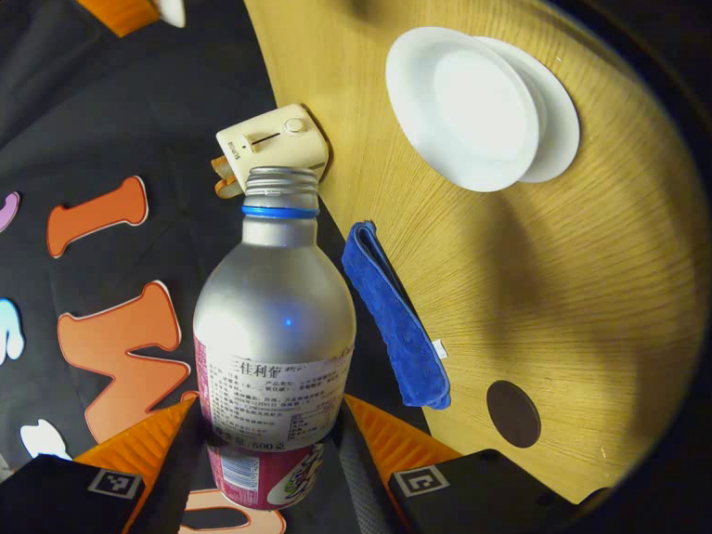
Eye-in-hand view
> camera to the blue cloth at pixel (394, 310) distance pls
Its depth is about 46.8 cm.
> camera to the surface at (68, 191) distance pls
Its depth is about 41.3 cm.
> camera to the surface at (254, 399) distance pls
Its depth is about 8.6 cm.
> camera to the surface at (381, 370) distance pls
Its depth is about 55.3 cm.
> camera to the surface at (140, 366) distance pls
Its depth is about 44.1 cm.
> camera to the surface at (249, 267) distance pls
Its depth is about 9.1 cm.
